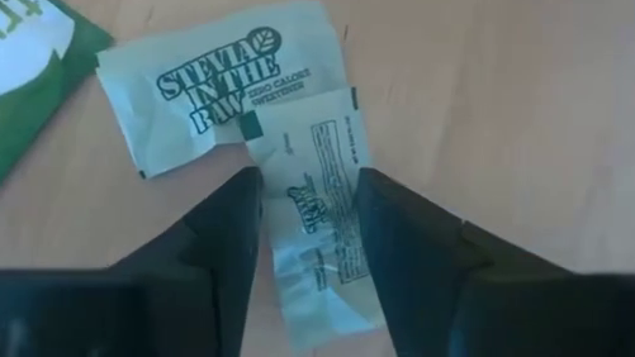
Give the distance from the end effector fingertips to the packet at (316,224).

Around 0.7 centimeters

